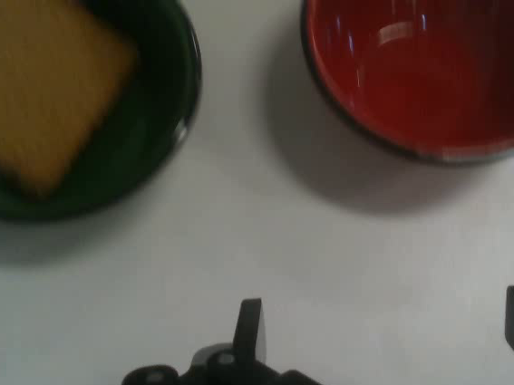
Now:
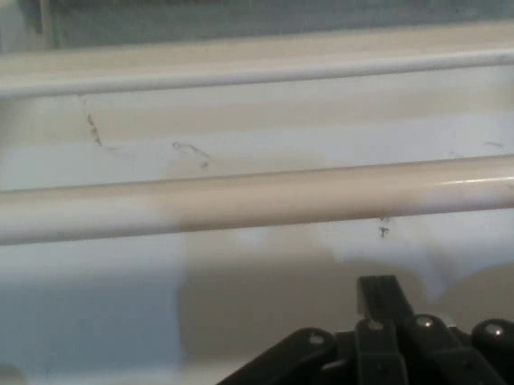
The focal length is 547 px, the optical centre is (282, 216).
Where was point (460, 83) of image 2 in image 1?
out of view
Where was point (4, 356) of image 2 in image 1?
out of view
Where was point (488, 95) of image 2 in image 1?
out of view
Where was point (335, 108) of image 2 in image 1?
out of view
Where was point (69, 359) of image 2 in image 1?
out of view
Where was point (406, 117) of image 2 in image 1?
out of view
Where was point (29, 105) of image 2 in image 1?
out of view
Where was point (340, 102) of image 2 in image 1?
out of view
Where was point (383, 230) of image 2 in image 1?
out of view
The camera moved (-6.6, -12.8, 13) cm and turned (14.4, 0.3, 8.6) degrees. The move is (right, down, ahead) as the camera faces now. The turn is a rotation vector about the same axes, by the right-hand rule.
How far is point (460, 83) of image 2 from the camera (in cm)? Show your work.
In image 1: out of view, so can't triangulate
Depth by eye ≈ 36.7 cm
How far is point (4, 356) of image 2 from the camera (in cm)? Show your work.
In image 1: out of view, so can't triangulate
Depth by eye ≈ 27.5 cm
